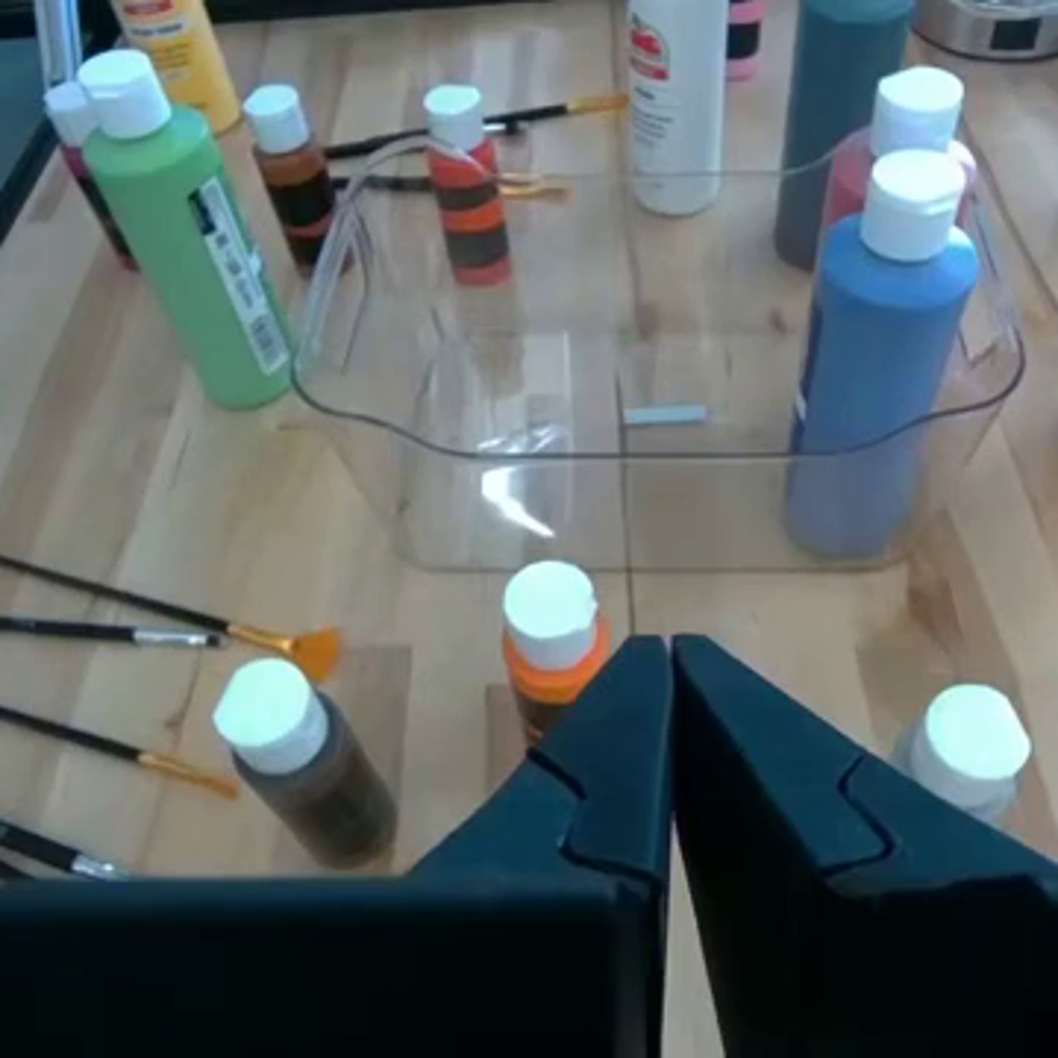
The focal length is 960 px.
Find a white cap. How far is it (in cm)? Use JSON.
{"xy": [268, 715], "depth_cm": 26.2}
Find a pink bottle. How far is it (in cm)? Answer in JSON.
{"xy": [924, 92], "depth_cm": 30.5}
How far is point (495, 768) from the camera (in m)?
0.35
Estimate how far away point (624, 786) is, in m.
0.07
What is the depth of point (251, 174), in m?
0.60
